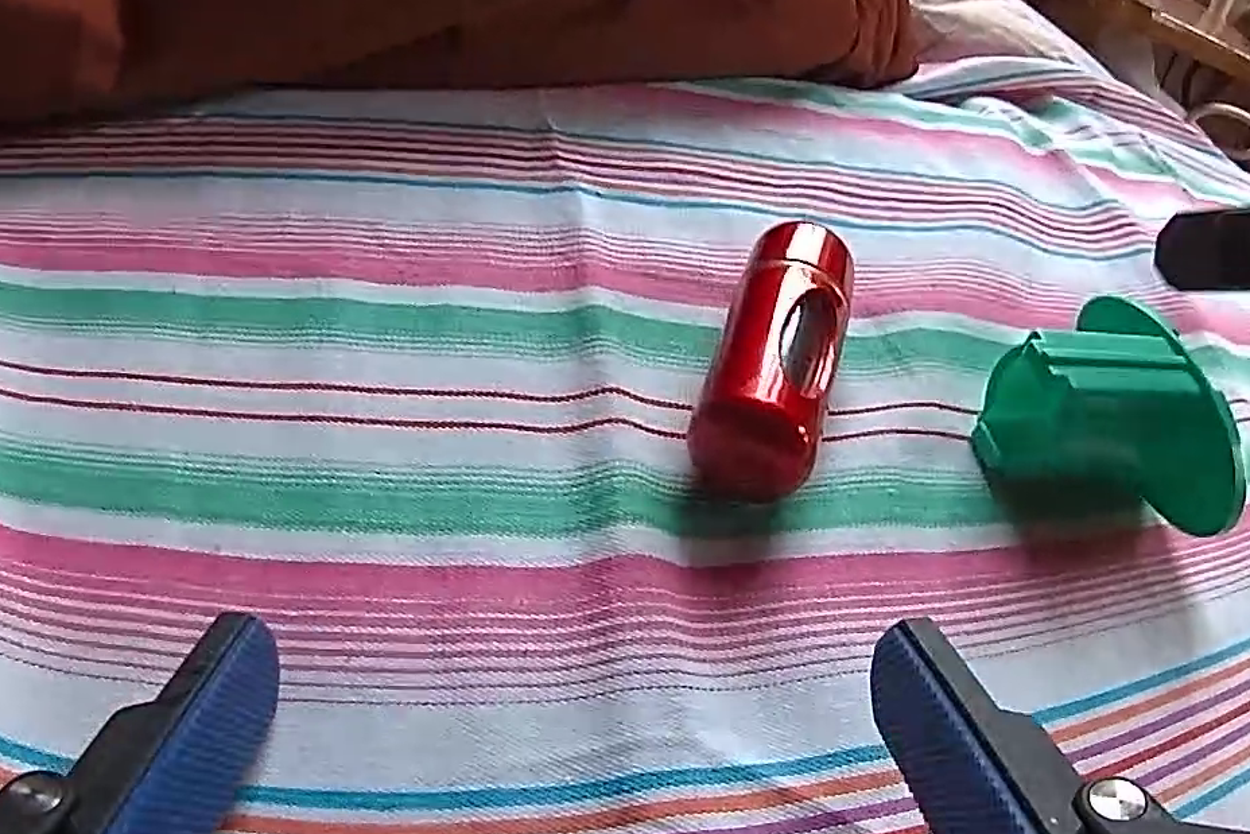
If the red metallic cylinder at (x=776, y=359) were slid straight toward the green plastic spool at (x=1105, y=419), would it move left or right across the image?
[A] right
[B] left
A
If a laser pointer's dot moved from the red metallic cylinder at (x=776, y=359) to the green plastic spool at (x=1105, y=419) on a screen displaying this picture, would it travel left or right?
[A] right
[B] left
A
